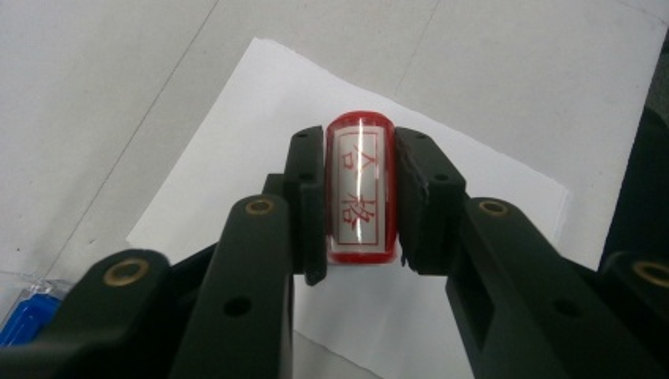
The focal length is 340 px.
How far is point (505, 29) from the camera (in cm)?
16.3
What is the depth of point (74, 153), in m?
0.140
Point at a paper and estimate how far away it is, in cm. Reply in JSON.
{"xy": [374, 313], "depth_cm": 13.3}
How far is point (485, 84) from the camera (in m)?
0.156
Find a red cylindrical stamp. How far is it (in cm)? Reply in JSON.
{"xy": [360, 131], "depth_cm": 10.6}
